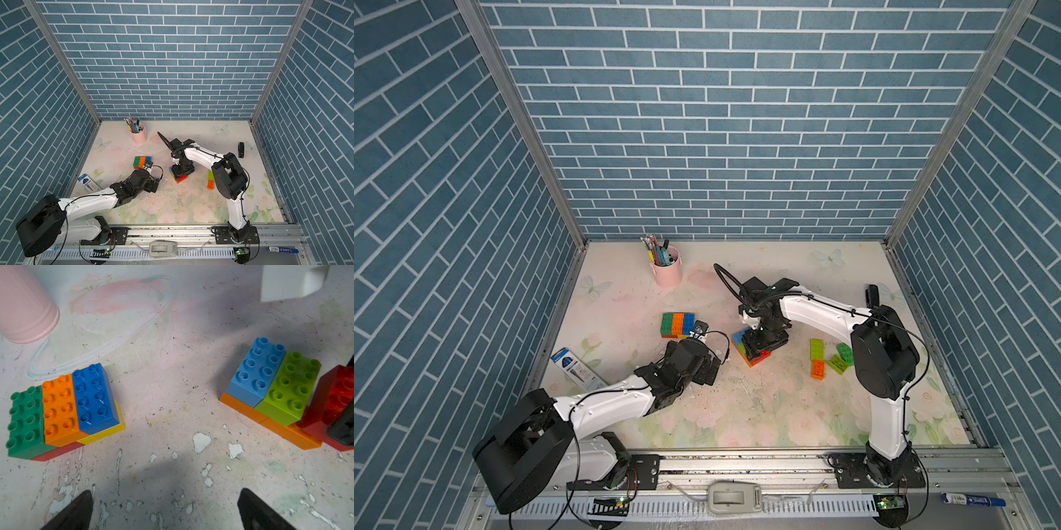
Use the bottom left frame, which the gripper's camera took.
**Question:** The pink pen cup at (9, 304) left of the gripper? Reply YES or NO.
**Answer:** YES

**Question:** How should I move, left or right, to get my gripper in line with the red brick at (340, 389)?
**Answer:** right

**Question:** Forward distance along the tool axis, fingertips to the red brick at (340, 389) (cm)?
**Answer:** 5.3

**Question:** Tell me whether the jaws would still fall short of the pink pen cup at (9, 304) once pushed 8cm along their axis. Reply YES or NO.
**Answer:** YES

